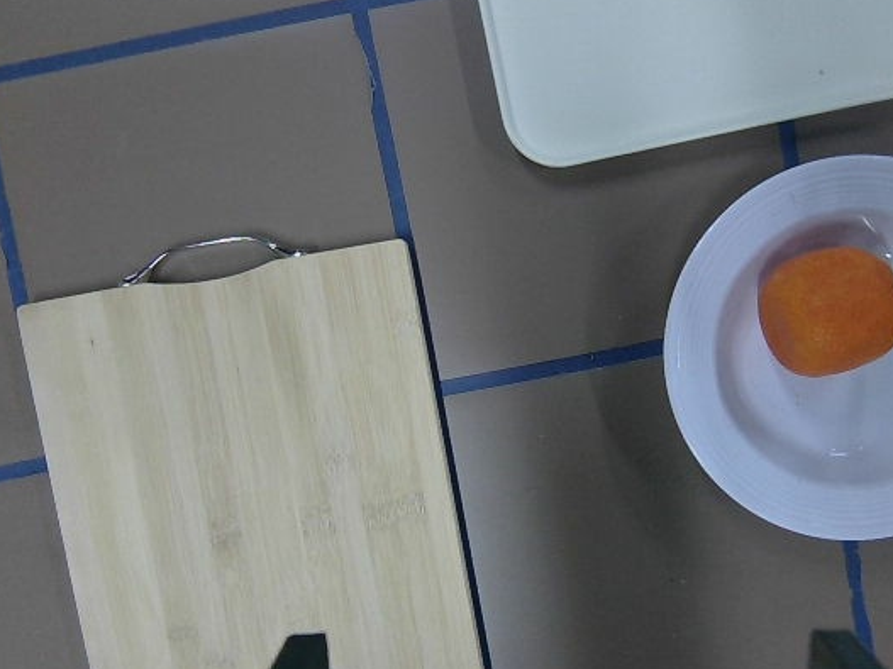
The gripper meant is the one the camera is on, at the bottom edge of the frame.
> Give the horizontal offset in the image from the fingertips to the orange at 832,307. (in millimetres) Roughly is fine.
right: 161mm
> Give the horizontal offset in the image from the fingertips to the white round plate at 875,451. (in millimetres) Roughly is fine.
right: 213mm
> How far must you still advance to be level with the white round plate at 875,451? (in millimetres) Roughly is fine.
318mm
